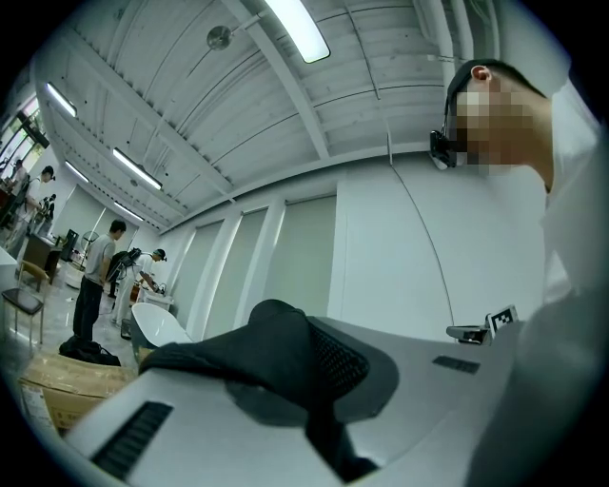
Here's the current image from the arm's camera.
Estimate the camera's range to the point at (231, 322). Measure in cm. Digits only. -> 147.3
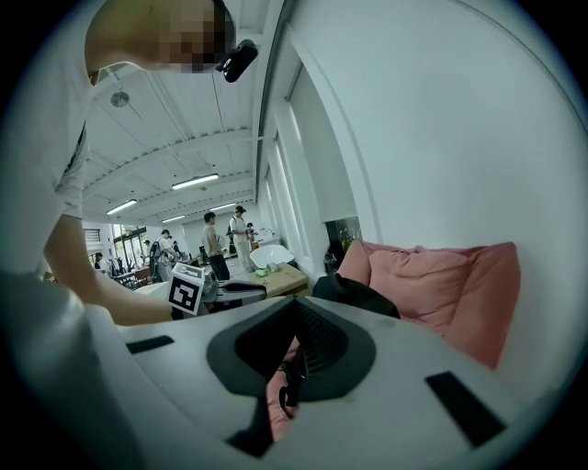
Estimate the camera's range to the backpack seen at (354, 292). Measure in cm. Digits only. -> 29.2
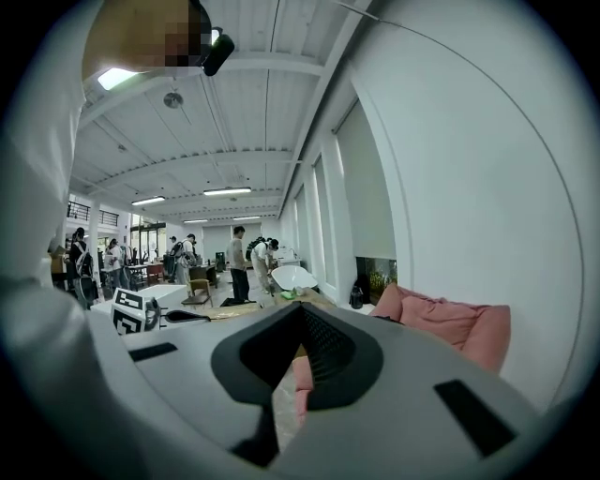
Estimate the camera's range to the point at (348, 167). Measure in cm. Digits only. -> 148.1
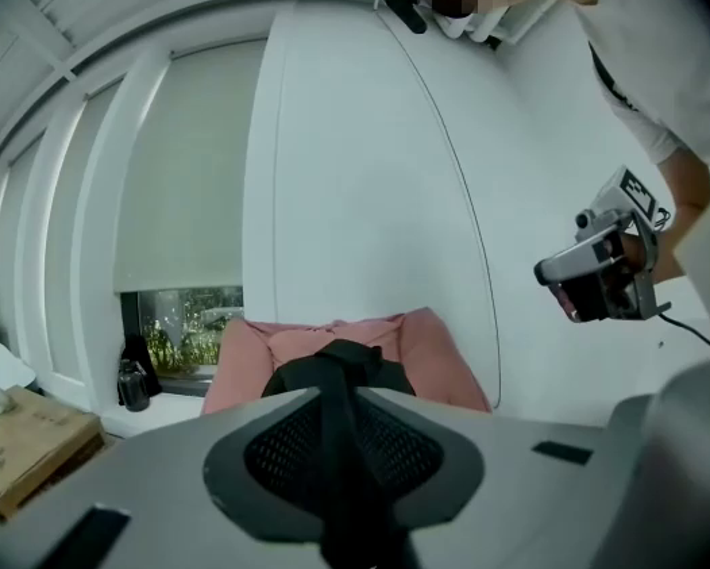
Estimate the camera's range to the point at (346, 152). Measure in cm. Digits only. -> 63.4
